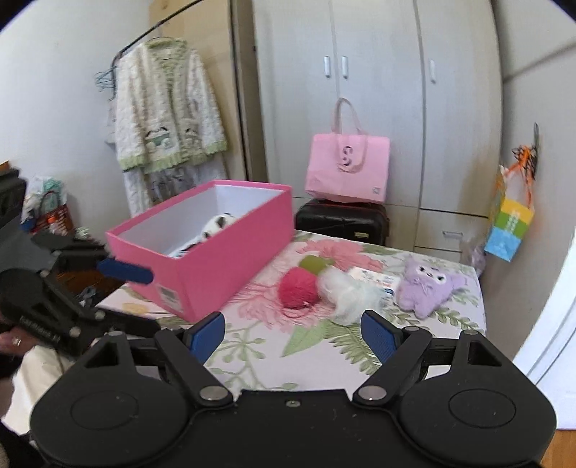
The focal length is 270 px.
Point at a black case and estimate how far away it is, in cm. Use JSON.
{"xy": [355, 221], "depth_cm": 96.0}
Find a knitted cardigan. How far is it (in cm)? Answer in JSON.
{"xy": [169, 124], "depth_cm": 99.4}
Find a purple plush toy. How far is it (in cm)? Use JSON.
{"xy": [424, 288], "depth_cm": 32.9}
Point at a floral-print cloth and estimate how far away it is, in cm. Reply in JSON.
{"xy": [273, 346], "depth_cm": 30.6}
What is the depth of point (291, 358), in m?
0.29
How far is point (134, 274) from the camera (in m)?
0.22
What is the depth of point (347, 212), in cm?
99.5
